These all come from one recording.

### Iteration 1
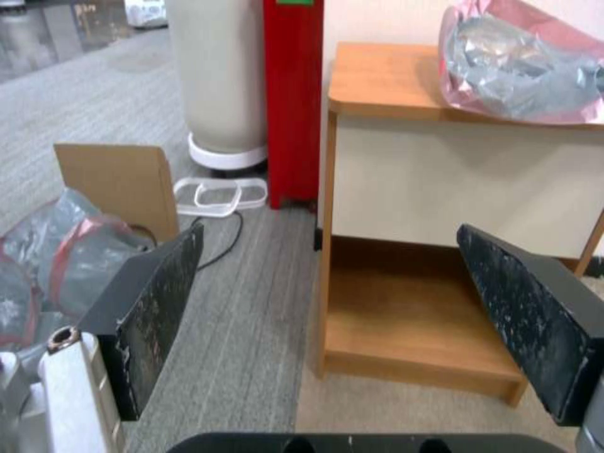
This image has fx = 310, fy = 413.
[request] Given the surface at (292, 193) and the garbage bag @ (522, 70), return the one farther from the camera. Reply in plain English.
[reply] The surface at (292, 193) is further away.
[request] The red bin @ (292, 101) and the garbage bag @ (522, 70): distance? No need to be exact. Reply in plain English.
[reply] 63 cm
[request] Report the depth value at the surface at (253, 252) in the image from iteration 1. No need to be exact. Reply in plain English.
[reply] The depth is 90 cm.

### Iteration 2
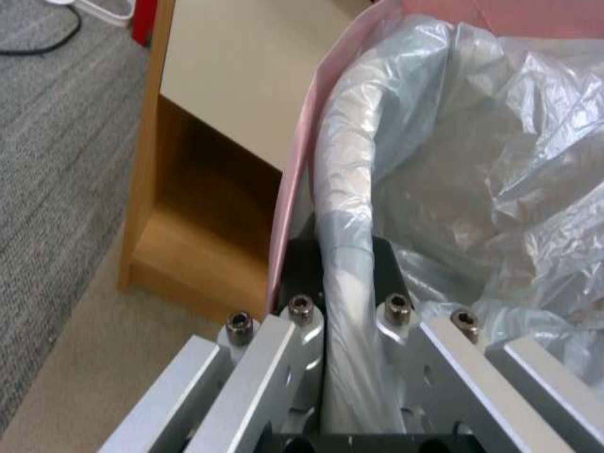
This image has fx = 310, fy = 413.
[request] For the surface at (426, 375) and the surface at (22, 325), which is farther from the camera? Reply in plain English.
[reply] The surface at (22, 325).
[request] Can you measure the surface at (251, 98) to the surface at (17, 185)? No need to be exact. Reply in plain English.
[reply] ~42 cm
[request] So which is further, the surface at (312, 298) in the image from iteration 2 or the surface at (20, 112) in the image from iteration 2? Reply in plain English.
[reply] The surface at (20, 112) in the image from iteration 2 is the farther one.
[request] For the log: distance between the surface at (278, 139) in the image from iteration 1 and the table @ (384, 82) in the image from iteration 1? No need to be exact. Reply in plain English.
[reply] Estimated: 55 cm.
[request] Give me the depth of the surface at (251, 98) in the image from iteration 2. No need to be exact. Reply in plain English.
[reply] About 28 cm from the camera.
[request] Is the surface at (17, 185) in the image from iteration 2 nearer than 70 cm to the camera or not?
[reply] yep
